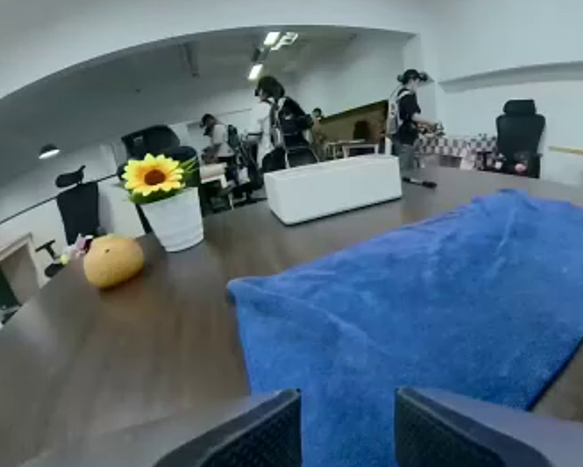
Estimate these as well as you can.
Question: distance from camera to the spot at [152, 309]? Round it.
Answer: 30 cm

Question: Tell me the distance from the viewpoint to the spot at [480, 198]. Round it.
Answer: 42 cm

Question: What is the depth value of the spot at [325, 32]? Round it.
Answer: 281 cm

